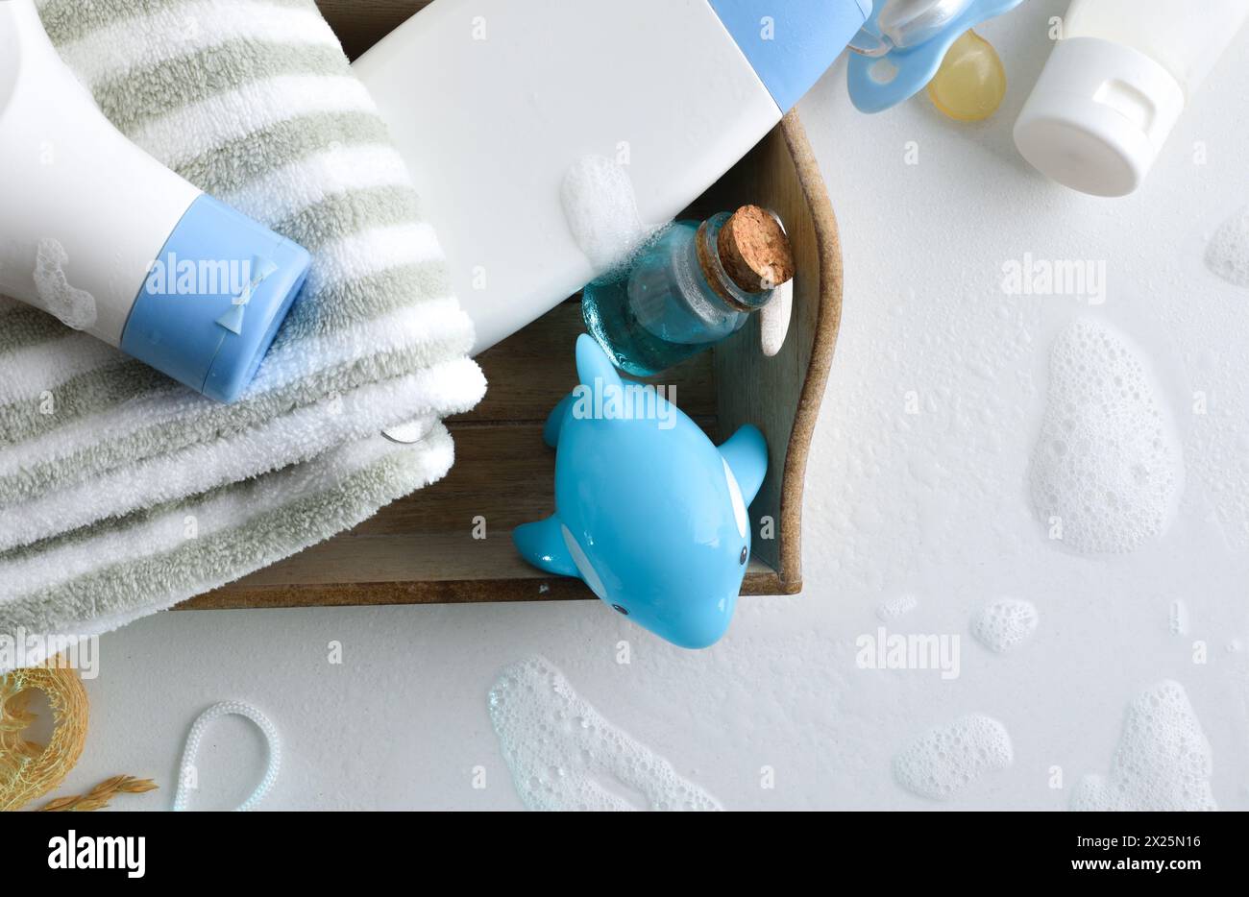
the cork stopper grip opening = 2.3 cm
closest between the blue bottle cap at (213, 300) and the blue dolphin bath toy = The blue bottle cap
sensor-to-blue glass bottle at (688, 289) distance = 42.6 cm
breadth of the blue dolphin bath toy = 7.2 cm
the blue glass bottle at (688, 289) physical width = 3.5 cm
